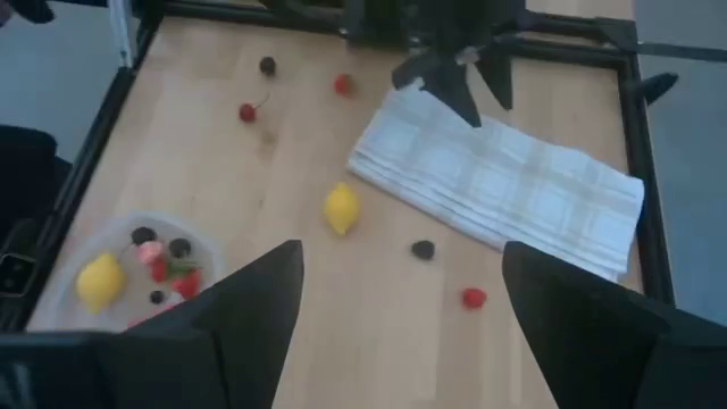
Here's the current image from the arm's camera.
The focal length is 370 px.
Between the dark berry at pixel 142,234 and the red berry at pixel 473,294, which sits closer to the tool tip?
red berry
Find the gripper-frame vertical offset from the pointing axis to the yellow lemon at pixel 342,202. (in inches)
3.8 down
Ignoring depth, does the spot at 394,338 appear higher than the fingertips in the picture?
no
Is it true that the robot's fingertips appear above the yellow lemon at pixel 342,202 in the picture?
no
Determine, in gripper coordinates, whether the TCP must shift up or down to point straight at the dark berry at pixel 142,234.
down
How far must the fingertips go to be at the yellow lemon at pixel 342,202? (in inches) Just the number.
12.7
